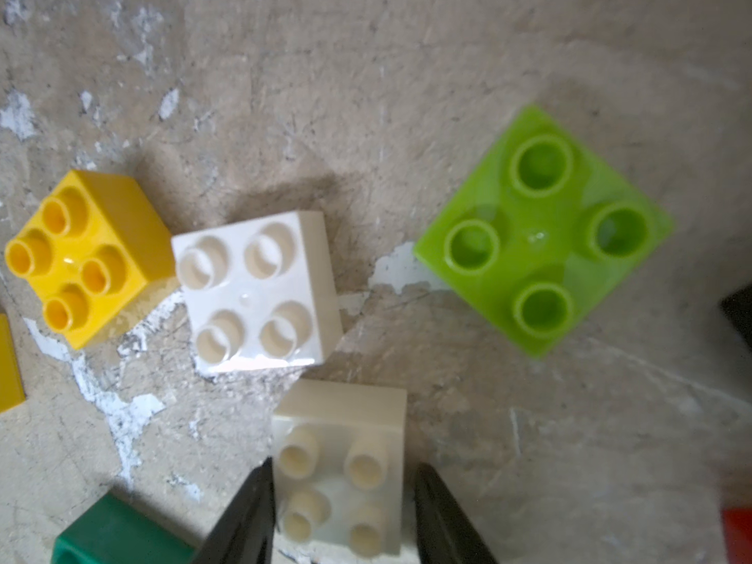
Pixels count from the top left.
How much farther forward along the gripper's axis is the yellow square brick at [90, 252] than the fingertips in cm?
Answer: 1.7 cm
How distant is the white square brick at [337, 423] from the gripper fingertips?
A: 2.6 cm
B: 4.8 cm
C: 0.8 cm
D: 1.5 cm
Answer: A
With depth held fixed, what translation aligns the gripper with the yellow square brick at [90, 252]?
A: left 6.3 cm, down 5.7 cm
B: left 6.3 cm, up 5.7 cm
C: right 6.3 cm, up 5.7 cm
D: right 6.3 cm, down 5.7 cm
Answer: B
